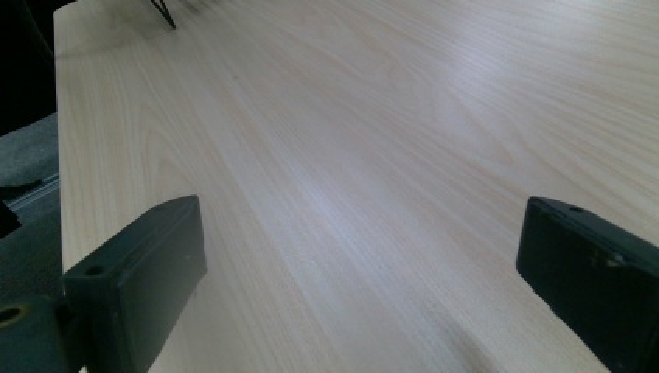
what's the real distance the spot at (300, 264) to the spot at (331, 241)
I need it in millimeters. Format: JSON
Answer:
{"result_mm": 19}
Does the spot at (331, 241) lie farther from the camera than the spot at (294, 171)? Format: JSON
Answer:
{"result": false}
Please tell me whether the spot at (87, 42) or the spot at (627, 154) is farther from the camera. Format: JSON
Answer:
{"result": "spot at (87, 42)"}
